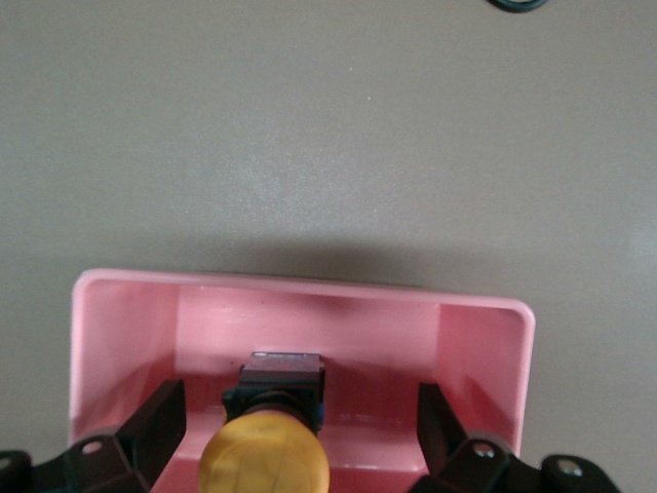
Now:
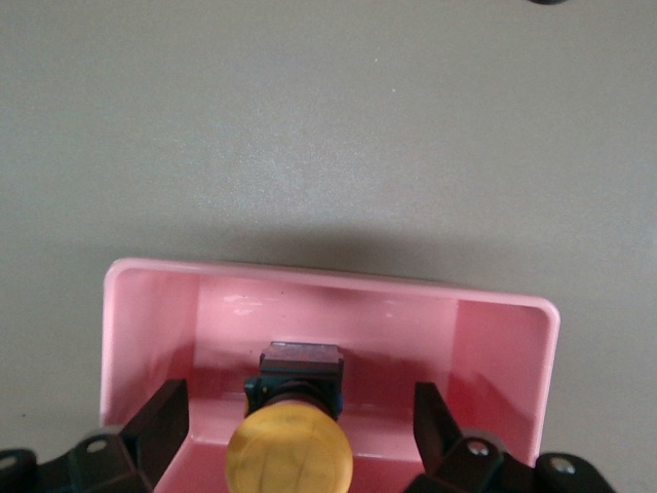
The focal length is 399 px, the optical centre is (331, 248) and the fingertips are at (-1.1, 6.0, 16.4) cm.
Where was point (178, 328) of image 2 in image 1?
[155, 339]
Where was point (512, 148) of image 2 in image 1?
[488, 153]
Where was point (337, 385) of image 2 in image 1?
[317, 395]
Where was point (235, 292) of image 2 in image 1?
[215, 302]
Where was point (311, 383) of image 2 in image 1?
[290, 393]
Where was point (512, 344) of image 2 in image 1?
[492, 347]
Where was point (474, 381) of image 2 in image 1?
[459, 385]
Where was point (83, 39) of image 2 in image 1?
[58, 52]
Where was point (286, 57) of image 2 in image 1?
[262, 66]
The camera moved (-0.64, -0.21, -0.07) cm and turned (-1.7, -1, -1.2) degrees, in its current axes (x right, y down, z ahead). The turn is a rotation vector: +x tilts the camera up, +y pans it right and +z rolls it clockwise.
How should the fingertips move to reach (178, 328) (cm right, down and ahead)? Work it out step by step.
Same point in image 1: (155, 339)
Lens distortion: small
Without the rotation = (155, 339) rotated by (1.7, 1, 1.2) degrees = (163, 322)
Shift in x = 163 - 178 = -15 px
Pixels from centre = 163 - 331 = -168 px
Depth = (focal length * move right - pixels from centre * move ahead) / shift = (399 * (-0.64) - (-168) * (-0.07)) / (-15) = (-255.36 - 11.76) / (-15) = -267.12 / (-15) = 17.8 cm
Right of the camera = (x - centre x) * depth / focal length = (178 - 331) * 17.8 / 399 = -6.8 cm
Down from the camera = (y - centre y) * depth / focal length = (328 - 248) * 17.8 / 399 = 3.6 cm
Offset = (right, down, depth) - fingertips = (-6.8, 3.6, 17.8) - (-1.1, 6.0, 16.4) = (-5.7, -2.4, 1.4) cm
Between the fingers? no
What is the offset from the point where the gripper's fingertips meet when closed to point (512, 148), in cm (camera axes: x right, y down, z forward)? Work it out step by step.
Same point in image 1: (488, 153)
Lens distortion: small
Without the rotation = (488, 153) rotated by (1.7, 1, 1.2) degrees = (499, 143)
Shift in x = 499 - 512 = -13 px
Pixels from centre = 499 - 331 = 168 px
Depth = (focal length * move right - pixels from centre * move ahead) / shift = (399 * (-0.64) - 168 * (-0.07)) / (-13) = (-255.36 - (-11.76)) / (-13) = -243.6 / (-13) = 18.7 cm
Right of the camera = (x - centre x) * depth / focal length = (512 - 331) * 18.7 / 399 = 8.5 cm
Down from the camera = (y - centre y) * depth / focal length = (148 - 248) * 18.7 / 399 = -4.7 cm
Offset = (right, down, depth) - fingertips = (8.5, -4.7, 18.7) - (-1.1, 6.0, 16.4) = (9.6, -10.7, 2.3) cm
Between the fingers? no
